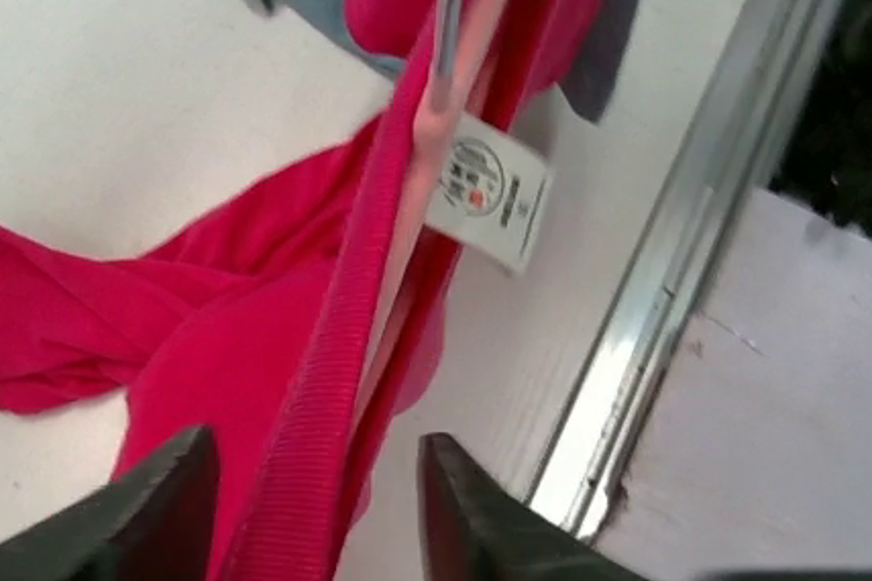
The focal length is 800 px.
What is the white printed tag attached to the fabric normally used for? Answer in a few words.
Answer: Giving information about the item
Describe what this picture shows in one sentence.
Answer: A gripper's dark fingers are in front of a bright pinkish-red garment with a ribbed edge and a white printed tag, next to a metal rail.
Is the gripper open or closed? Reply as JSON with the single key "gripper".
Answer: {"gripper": "open"}
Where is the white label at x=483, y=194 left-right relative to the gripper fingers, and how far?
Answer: Right: 3.4 cm.
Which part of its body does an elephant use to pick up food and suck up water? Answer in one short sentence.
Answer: An elephant uses its trunk.
